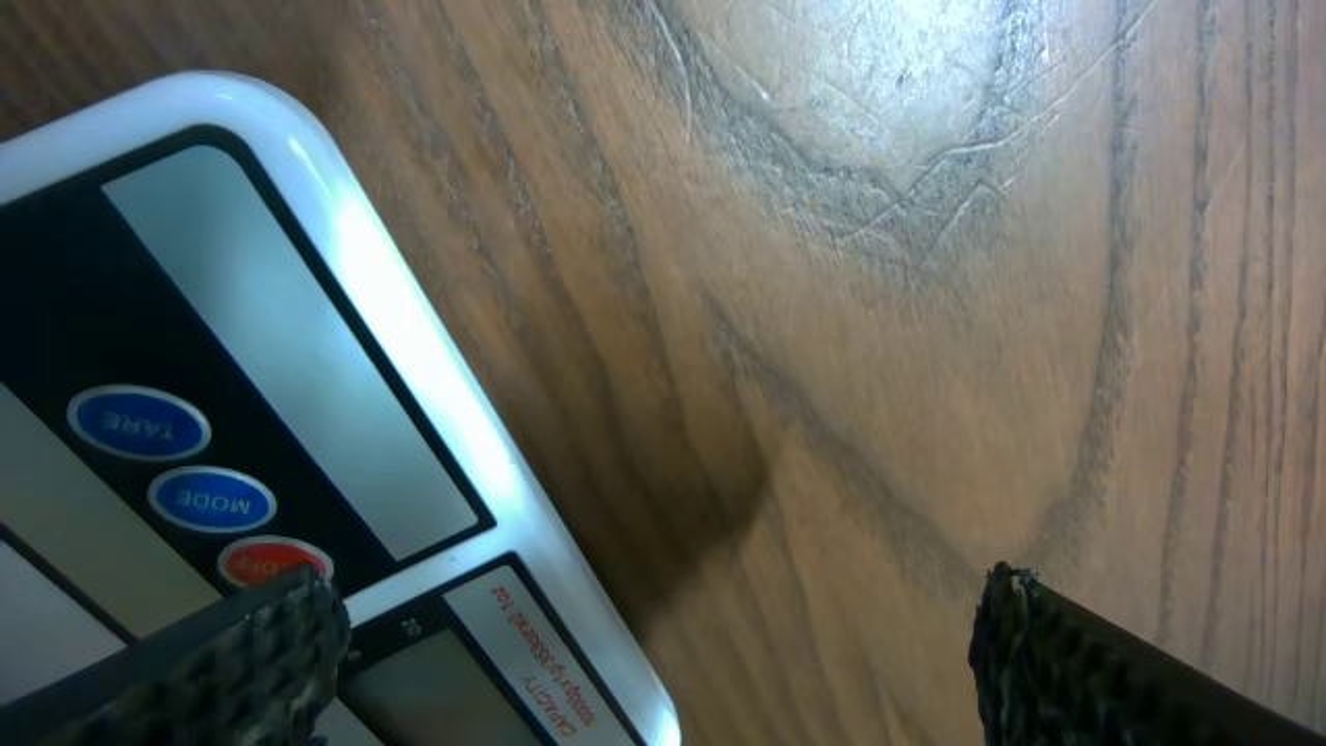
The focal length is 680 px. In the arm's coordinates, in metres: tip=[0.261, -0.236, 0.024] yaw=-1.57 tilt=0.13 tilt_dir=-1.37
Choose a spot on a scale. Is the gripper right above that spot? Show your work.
Scale: at (313, 293)
Where the gripper would land: (638, 475)
Error right in the picture ≈ -0.044 m
Error up in the picture ≈ 0.043 m
Picture right, in the arm's axes = (cos(yaw), sin(yaw)) = (cos(-1.57), sin(-1.57)) = (0.001, -1.000)
Picture up, in the arm's axes = (-sin(yaw), cos(yaw)) = (1.000, 0.001)
Move = error right × picture right + error up × picture up = -0.044 × (0.001, -1.000) + 0.043 × (1.000, 0.001) = (0.043, 0.044) m
New position = tip + move = (0.261, -0.236) + (0.043, 0.044) = (0.304, -0.192) m
Distance to move = √(0.043² + 0.044²) = 0.062 m
Lined up (within 0.02 m)? 0.062 ≥ 0.02, so no
